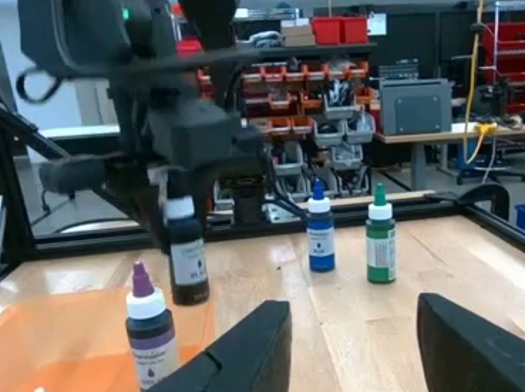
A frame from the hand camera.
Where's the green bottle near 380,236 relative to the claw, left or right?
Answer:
Confirmed: right.
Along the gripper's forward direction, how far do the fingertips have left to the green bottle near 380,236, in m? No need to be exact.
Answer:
The green bottle near 380,236 is 0.40 metres ahead.
